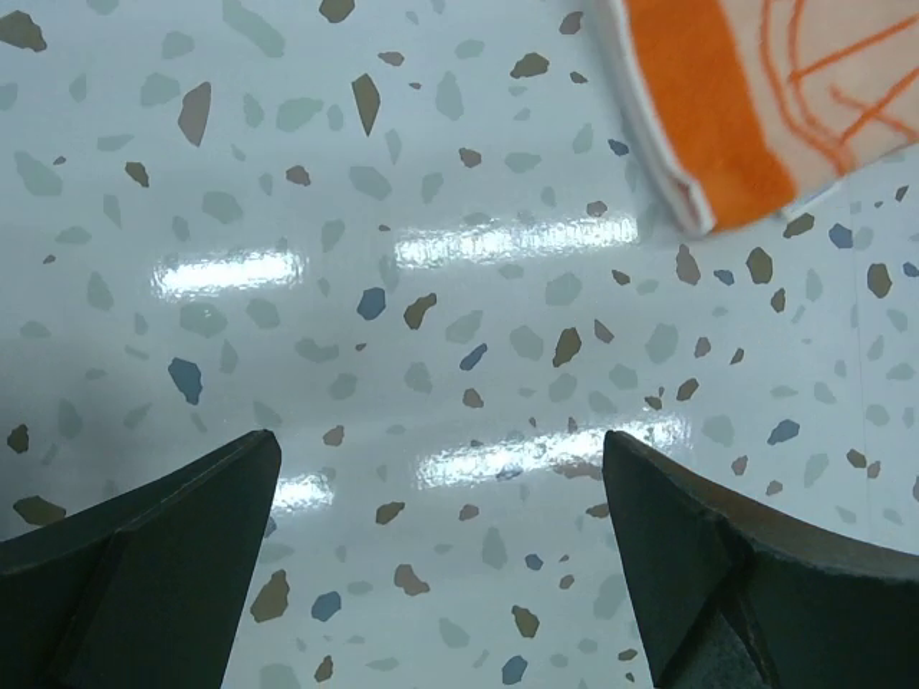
1. quick check: the towel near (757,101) left or right of the tool tip
Confirmed: right.
